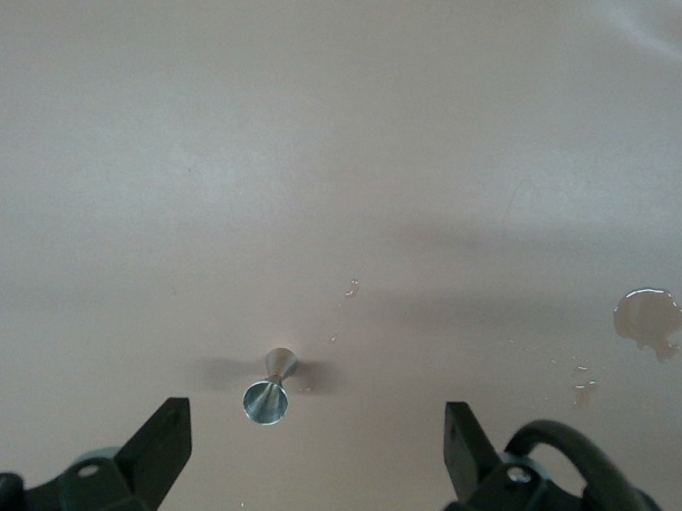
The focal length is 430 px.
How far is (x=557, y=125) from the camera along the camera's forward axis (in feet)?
1.738

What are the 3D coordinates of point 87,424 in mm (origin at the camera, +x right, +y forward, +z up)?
(-337, 572, -225)

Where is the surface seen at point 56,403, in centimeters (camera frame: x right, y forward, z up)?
(-37.6, 56.8, -19.6)

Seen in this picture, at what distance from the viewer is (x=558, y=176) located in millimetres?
537

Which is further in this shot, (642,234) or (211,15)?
(642,234)

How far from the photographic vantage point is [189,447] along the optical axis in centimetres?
30.1

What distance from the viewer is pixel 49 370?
563 millimetres

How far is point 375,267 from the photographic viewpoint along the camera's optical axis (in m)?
0.549

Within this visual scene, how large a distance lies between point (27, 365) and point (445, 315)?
549 mm

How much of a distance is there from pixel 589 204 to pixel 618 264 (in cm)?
8.9

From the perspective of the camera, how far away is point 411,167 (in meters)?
0.535

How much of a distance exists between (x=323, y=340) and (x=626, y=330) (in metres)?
0.401

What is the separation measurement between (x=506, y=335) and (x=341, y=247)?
24.5 cm

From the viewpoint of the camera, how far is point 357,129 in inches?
20.81

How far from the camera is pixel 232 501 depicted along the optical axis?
0.587m

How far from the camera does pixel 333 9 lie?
1.679ft

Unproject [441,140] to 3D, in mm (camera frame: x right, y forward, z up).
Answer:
(124, 531, 142)

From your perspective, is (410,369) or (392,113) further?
(410,369)

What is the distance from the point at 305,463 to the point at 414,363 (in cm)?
20.3

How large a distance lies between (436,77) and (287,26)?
0.619 ft
